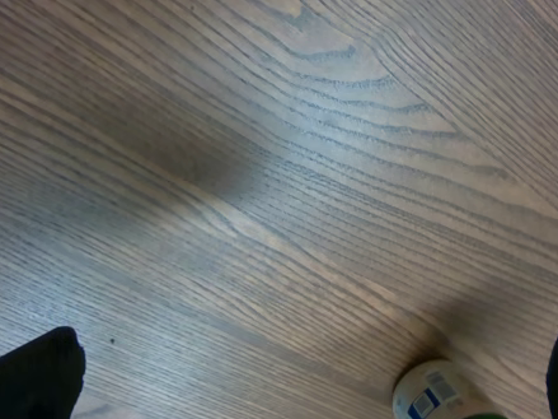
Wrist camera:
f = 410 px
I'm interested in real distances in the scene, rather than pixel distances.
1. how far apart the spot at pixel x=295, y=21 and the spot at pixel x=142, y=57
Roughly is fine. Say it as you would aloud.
nine centimetres
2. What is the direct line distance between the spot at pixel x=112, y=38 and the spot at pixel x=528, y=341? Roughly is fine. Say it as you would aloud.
thirty-eight centimetres
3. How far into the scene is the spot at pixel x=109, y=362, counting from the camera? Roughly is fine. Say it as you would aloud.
twenty-eight centimetres
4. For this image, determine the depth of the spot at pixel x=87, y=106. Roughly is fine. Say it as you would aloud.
twenty-three centimetres
